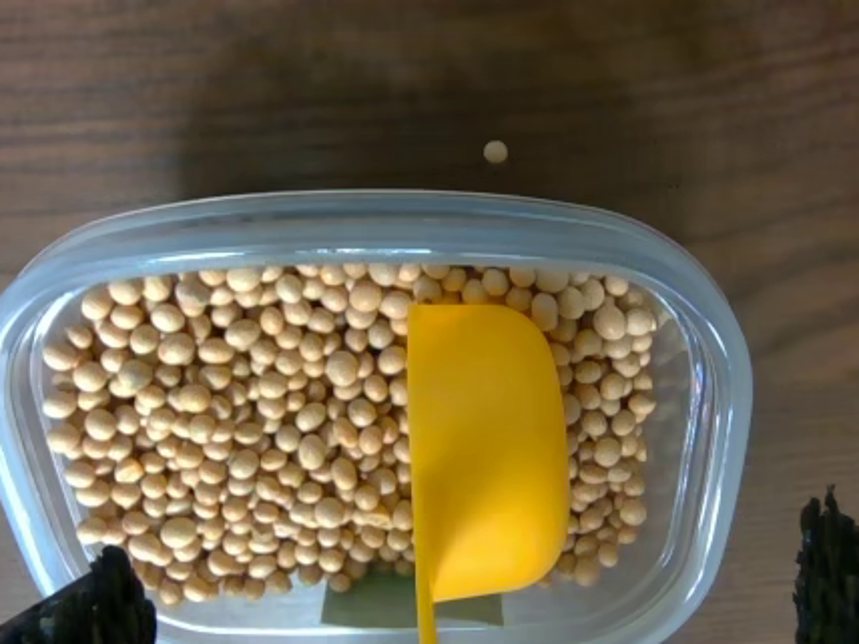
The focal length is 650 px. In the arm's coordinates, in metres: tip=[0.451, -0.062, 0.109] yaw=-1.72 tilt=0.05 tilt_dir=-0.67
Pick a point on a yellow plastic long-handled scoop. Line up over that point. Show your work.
Yellow plastic long-handled scoop: pixel (484, 398)
Spot straight below the gripper: (445, 459)
Error right in the picture ≈ 0.009 m
Error up in the picture ≈ 0.010 m
Picture right, in the arm's axes = (cos(yaw), sin(yaw)) = (cos(-1.72), sin(-1.72)) = (-0.149, -0.989)
Picture up, in the arm's axes = (-sin(yaw), cos(yaw)) = (0.989, -0.149)
Move = error right × picture right + error up × picture up = 0.009 × (-0.149, -0.989) + 0.010 × (0.989, -0.149) = (0.009, -0.010) m
New position = tip + move = (0.451, -0.062) + (0.009, -0.010) = (0.460, -0.072) m
Length of the move = √(0.009² + (-0.010)²) = 0.013 m
Lined up already (within 0.02 m)? 0.013 < 0.02, so yes
